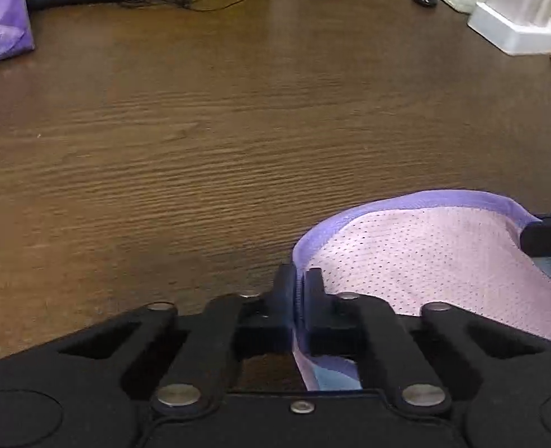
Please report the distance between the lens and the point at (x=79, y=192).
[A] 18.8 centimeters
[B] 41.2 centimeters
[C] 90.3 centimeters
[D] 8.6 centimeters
[A]
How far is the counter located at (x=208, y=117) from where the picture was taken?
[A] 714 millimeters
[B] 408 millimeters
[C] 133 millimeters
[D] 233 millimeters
[D]
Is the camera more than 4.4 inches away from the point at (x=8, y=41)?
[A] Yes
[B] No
[A]
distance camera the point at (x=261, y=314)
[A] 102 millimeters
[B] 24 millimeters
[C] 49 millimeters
[A]
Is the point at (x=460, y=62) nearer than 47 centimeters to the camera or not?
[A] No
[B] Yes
[B]
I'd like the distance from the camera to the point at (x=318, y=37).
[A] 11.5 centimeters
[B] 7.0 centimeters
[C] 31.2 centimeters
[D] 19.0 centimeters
[C]
